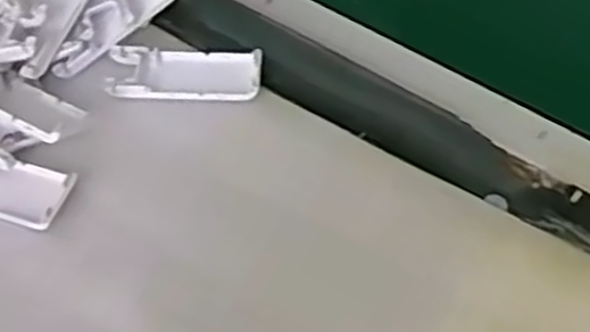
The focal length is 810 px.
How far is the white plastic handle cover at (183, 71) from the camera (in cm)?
56.8
